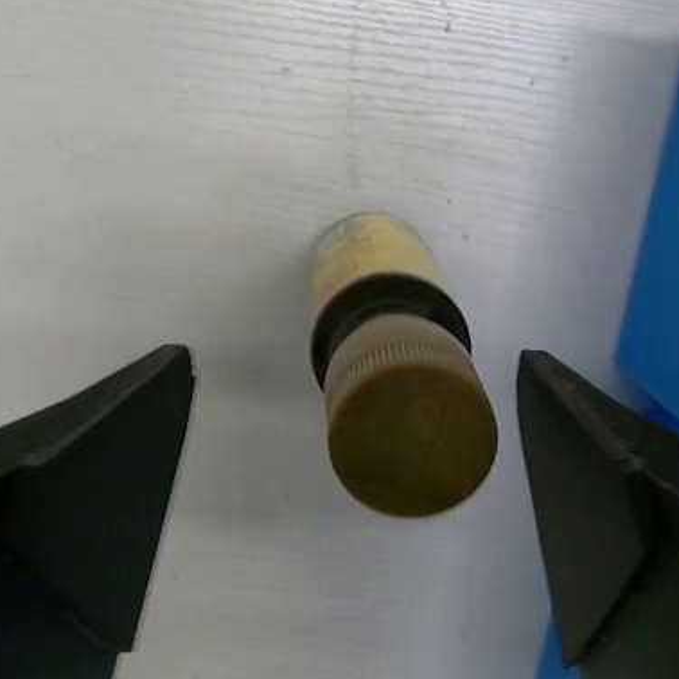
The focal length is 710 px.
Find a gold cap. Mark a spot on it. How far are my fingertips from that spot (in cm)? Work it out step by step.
Where the fingertips would meet: at (350, 364), depth: about 14.9 cm
Gold cap: at (408, 403), depth: about 11.1 cm
Ahead = object depth - fingertip depth = 11.1 - 14.9 = -3.8 cm
Right of the fingertips: about 1.0 cm
Down from the fingertips: about 0.2 cm
Total distance = sqrt(ahead^2 + right^2 + down^2) = sqrt((-3.8)^2 + 1.0^2 + 0.2^2) = 3.9 cm
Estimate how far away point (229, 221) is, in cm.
25.5
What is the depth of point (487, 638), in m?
0.294
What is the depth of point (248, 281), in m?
0.260
